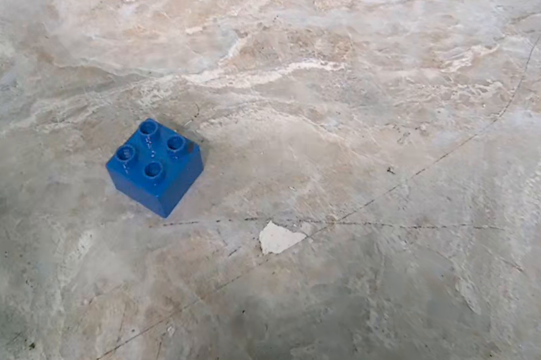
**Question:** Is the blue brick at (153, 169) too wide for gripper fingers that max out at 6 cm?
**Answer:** No

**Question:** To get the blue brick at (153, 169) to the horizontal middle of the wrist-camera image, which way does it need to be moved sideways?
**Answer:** Right

